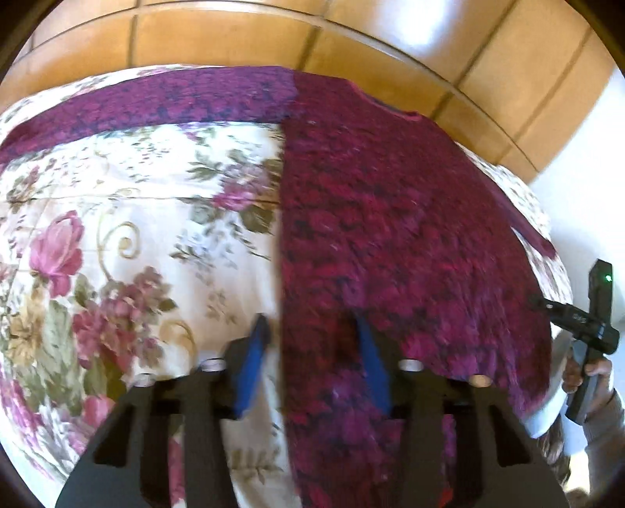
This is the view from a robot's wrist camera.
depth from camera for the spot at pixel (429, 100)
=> 47.9cm
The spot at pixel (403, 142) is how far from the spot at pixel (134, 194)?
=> 31.2cm
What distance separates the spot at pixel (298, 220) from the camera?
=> 14.6cm
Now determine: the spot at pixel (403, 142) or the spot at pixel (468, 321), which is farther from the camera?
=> the spot at pixel (403, 142)
